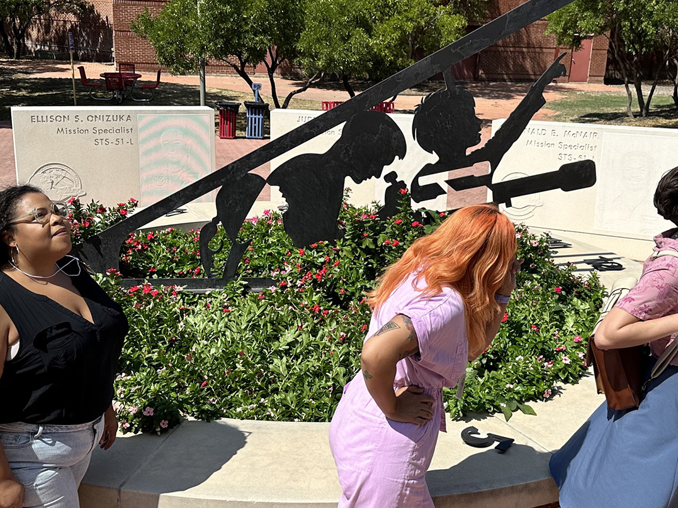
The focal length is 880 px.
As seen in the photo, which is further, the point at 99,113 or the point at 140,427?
the point at 99,113

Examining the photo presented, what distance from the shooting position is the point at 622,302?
2972mm

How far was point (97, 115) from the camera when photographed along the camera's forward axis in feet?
30.1

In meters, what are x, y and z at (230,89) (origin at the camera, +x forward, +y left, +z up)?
(31.48, 3.83, 5.86)

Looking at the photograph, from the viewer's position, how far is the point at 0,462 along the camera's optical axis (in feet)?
9.36

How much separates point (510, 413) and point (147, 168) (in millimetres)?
6430

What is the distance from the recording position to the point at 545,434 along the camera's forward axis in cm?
392

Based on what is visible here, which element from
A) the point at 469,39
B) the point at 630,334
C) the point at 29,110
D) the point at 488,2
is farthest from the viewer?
the point at 488,2

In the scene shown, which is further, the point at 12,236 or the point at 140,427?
the point at 140,427

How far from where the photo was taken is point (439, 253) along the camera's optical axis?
2.67 meters

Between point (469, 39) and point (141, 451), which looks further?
point (469, 39)

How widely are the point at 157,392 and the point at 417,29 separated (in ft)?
57.4

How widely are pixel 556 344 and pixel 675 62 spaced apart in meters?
24.2

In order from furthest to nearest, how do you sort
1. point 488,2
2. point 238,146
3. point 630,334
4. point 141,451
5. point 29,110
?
point 488,2
point 238,146
point 29,110
point 141,451
point 630,334

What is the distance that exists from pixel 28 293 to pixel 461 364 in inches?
56.0

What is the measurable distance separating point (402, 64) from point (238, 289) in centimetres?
1503

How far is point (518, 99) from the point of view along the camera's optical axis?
3283cm

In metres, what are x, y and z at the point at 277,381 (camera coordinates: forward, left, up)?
(4.37, 0.30, -0.63)

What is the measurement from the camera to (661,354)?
3.08 m

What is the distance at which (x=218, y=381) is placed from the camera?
423 cm

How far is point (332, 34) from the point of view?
62.8ft

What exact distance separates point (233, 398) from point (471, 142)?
2.46 m

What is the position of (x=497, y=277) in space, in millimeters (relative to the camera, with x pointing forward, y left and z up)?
(2745, -499, -74)
